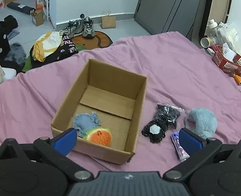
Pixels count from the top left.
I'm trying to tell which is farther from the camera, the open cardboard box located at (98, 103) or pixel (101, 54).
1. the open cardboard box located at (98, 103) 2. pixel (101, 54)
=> 2. pixel (101, 54)
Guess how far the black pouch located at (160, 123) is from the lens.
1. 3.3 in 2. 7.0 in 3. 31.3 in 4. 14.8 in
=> 4. 14.8 in
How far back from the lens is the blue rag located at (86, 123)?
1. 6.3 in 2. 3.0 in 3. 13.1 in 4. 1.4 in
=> 3. 13.1 in
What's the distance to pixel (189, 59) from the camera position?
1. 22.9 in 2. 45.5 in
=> 1. 22.9 in
